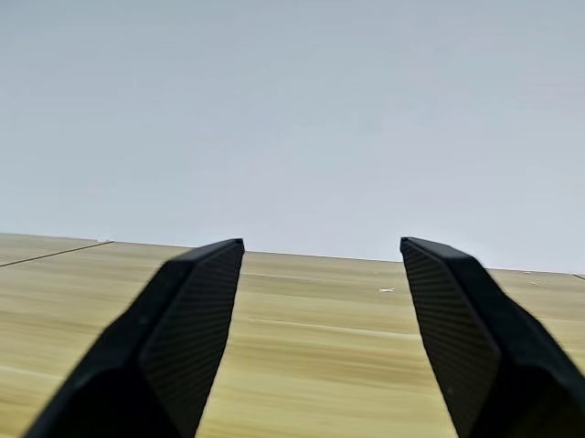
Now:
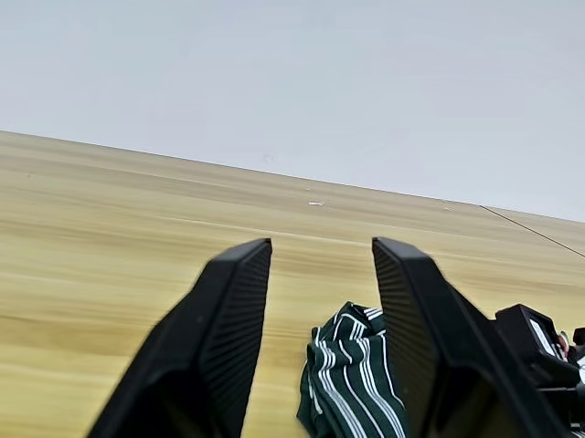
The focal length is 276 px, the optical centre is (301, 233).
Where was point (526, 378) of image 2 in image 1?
on the gripper
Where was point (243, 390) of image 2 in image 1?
on the gripper
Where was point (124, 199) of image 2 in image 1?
hidden
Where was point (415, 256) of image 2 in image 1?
on the gripper
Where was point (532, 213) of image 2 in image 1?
out of view
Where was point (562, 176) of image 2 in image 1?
out of view
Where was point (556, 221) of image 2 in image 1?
out of view
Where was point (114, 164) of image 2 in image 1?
hidden
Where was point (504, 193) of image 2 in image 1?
out of view
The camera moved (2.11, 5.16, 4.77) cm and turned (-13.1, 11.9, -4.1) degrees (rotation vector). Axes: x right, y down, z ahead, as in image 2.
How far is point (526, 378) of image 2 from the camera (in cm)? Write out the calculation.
In image 1: it moves with the camera, so can't triangulate
Estimated depth ~ 4.9 cm
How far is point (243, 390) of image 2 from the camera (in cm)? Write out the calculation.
In image 1: it moves with the camera, so can't triangulate
Estimated depth ~ 7.6 cm
